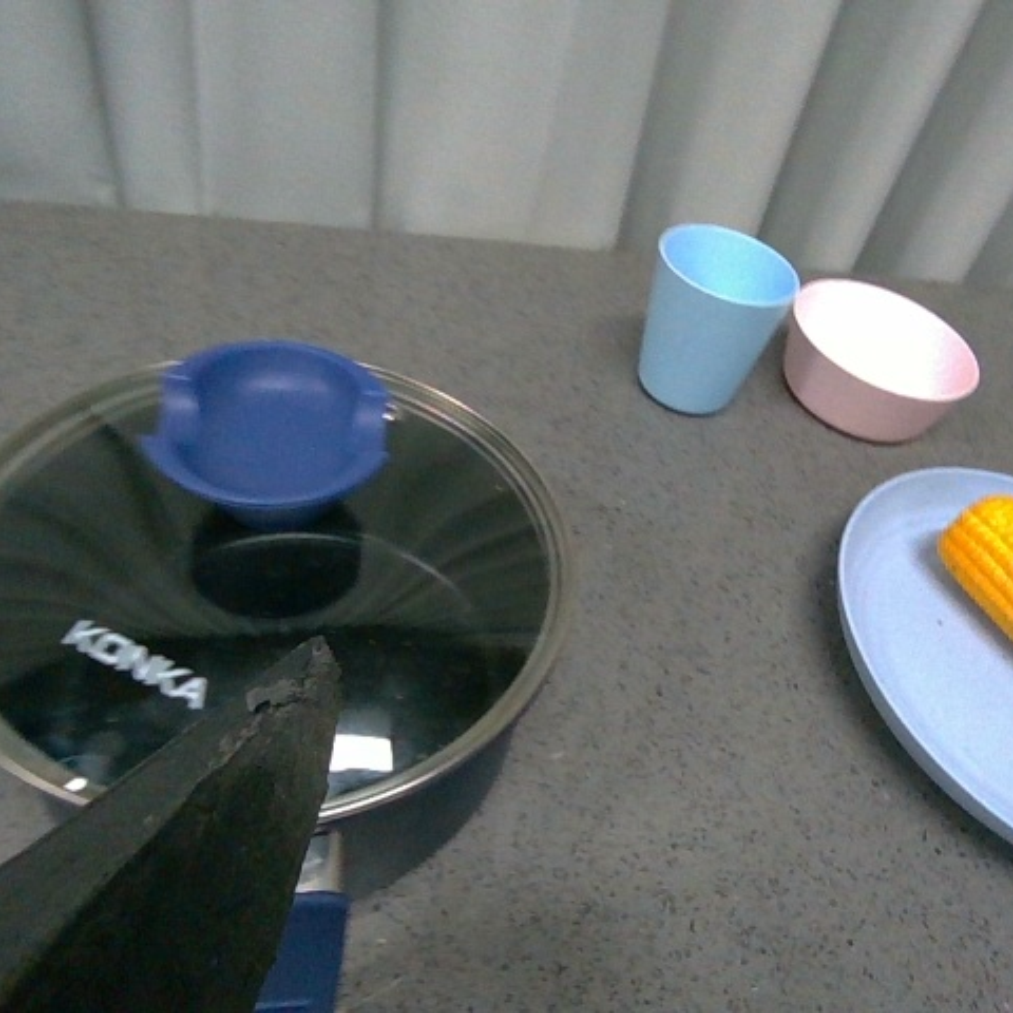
To pass between the corn and the cup without going around either, which side of the cup should the fingers skim past, right or left?
right
Swiping on a touchscreen showing this image from the cup straight over to the corn, would the swipe go right or left?
right
Laying a cloth over one half of the frame, left or right, which half leaves the lid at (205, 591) uncovered?
right
If the photo were rotated 90 degrees clockwise, which would be further left: the lid or the cup?
the lid
